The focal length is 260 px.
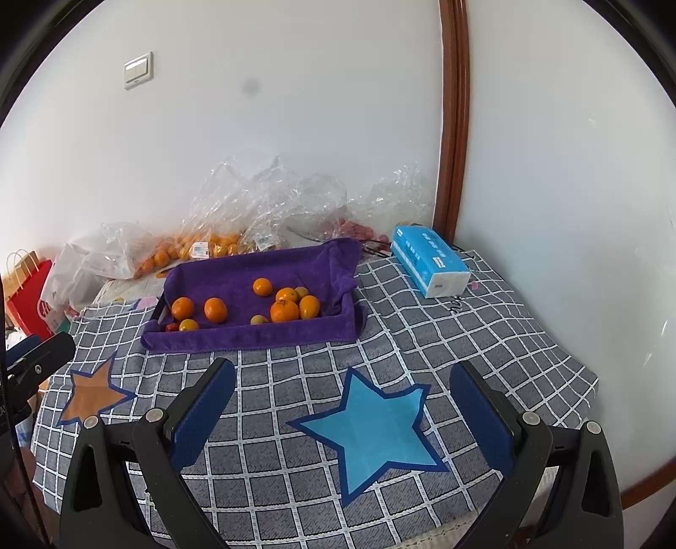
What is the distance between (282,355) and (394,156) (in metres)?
0.544

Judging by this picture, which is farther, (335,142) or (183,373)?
(335,142)

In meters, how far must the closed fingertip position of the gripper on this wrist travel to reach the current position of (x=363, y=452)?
0.168

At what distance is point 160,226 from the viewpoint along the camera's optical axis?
55.7 cm

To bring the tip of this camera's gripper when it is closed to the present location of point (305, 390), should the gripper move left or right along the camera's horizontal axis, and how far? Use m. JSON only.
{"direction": "left", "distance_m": 0.046}

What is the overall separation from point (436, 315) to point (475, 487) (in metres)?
0.260

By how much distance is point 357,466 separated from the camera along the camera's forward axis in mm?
218

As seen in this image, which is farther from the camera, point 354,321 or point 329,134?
point 329,134

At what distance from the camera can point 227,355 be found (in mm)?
333

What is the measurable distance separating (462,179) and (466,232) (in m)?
0.147

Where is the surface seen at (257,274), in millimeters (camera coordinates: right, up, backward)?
(-166, 26, -484)

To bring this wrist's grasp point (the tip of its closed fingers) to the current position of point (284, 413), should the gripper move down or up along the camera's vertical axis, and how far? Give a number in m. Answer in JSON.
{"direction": "down", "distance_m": 0.105}

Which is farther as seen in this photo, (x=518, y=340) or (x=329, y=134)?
(x=329, y=134)

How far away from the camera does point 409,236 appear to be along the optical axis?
1.517ft

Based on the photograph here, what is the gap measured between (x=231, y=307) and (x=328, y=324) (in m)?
0.180

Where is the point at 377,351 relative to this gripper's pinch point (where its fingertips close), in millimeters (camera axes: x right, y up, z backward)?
(44, -48, -205)

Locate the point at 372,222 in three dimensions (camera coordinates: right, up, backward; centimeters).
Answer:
(6.9, 15.2, -59.2)

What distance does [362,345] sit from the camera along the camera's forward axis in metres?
0.351

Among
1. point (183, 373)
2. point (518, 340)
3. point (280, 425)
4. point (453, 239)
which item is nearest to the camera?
point (280, 425)

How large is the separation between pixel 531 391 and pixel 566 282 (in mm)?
238

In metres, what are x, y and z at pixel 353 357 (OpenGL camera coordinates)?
(0.014, -0.092, -0.338)

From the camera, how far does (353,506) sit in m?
0.184

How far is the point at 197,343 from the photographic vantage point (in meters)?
0.323

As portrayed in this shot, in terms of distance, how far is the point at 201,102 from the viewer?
41.6cm

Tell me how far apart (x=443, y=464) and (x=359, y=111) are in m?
0.679

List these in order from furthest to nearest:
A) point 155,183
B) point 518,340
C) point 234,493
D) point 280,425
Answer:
1. point 155,183
2. point 518,340
3. point 280,425
4. point 234,493

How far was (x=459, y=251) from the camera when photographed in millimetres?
570
